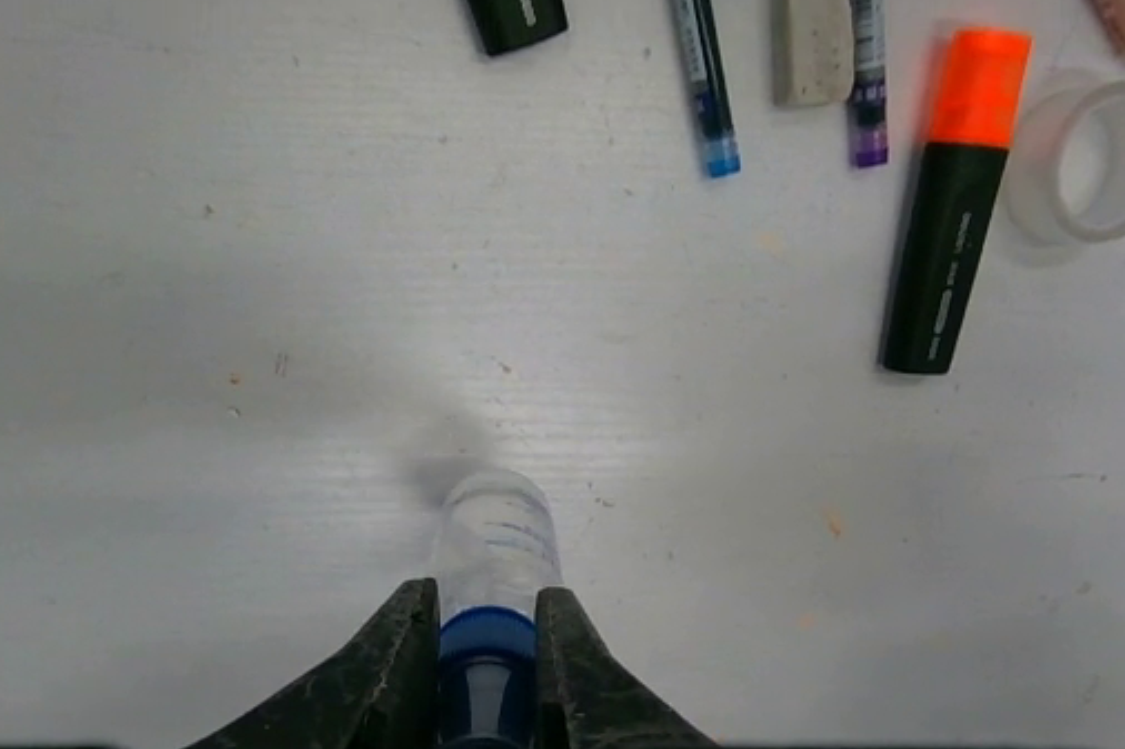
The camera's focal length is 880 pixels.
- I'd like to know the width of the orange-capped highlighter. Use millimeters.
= 25
